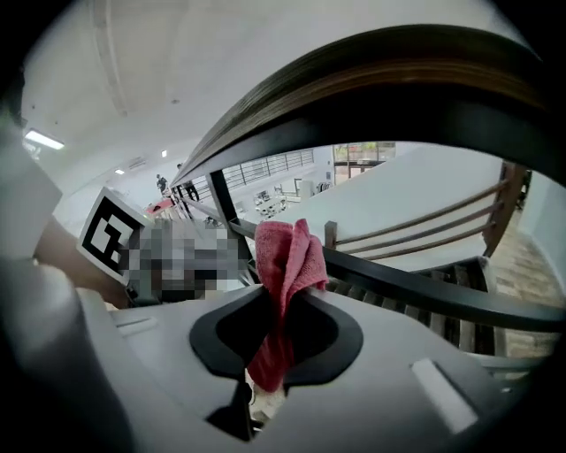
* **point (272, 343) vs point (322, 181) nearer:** Point (272, 343).
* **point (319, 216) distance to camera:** 1.840 m.
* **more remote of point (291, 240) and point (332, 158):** Point (332, 158).
